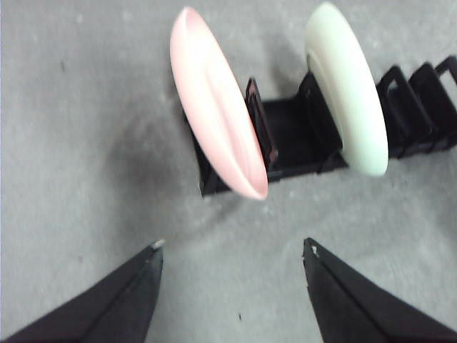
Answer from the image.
Question: How far laterally do the gripper fingers have to travel to be aligned with the pink plate @ (215, 133)? I need it in centimetres. Number only. Positive means right.
Answer: -1.6

Question: Teleop check: in the wrist view, should I jog up or down to line up with the pink plate @ (215, 133), and how far? I need it in centimetres. Number only. Use signs: + is up.
Answer: 0.9

Question: Distance from the jaw tips to the pink plate @ (215, 133) along the approach axis? I need it in centimetres. Number only.
Answer: 14.7

